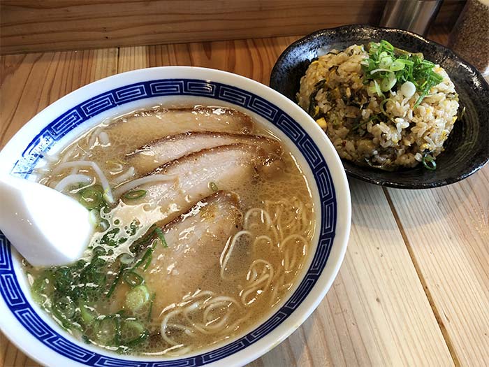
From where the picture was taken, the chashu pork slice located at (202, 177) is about 34.1 cm away.
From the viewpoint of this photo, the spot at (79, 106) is 33.9 cm away.
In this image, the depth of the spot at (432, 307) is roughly 33.3 cm.
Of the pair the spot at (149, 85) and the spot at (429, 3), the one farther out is the spot at (429, 3).
